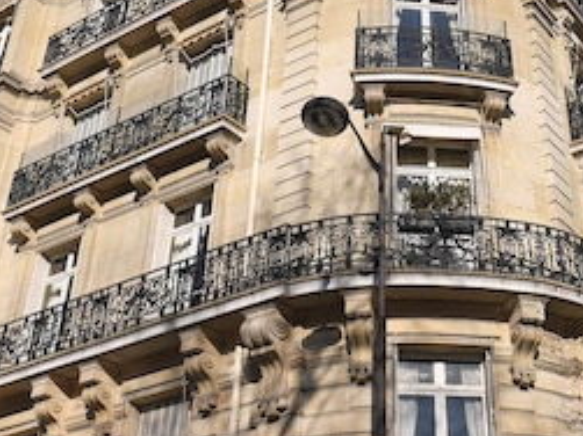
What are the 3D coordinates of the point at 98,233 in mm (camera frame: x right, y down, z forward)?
(-3334, 236, 16769)

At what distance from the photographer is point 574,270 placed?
12.8 metres

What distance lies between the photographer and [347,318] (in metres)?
12.0

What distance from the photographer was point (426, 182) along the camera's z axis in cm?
1399

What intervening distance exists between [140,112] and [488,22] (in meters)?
6.81

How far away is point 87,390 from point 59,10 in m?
10.8

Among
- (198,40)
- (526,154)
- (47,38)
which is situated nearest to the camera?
(526,154)

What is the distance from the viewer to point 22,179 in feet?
60.9

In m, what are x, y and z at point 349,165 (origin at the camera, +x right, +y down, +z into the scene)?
(0.88, -0.79, 13.80)

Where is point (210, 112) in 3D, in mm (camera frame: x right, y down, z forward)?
(-1341, -1784, 15645)

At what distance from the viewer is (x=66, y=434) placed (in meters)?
14.8

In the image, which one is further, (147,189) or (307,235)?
(147,189)

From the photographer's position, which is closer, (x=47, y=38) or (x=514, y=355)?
(x=514, y=355)

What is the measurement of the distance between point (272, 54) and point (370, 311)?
5.82 metres

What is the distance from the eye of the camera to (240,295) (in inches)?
498

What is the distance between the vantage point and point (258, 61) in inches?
632

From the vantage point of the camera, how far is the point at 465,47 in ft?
48.2

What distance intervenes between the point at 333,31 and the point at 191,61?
366 cm

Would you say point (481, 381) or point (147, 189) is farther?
point (147, 189)

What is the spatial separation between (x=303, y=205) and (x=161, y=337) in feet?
8.95

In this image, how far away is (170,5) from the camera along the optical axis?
1778 cm

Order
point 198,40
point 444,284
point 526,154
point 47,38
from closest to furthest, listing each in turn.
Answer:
point 444,284 < point 526,154 < point 198,40 < point 47,38

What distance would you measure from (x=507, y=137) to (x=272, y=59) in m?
4.33
